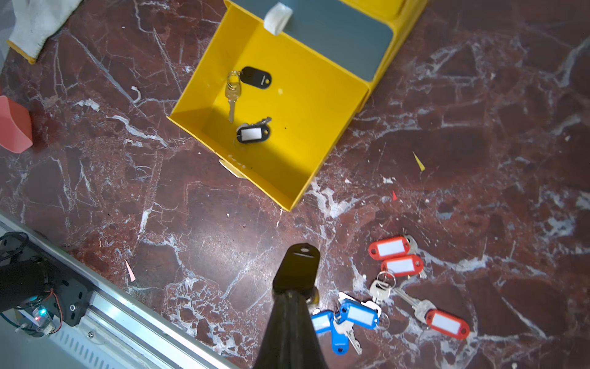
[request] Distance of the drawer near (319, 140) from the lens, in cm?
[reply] Around 28.0 cm.
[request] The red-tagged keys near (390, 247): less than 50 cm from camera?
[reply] Yes.
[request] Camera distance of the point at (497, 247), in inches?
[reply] Around 9.7 in.
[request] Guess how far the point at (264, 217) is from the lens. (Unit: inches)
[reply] Around 11.6 in.
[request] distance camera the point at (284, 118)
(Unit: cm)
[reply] Around 28.9 cm.
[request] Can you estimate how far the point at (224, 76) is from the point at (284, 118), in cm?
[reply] Around 10.2 cm.
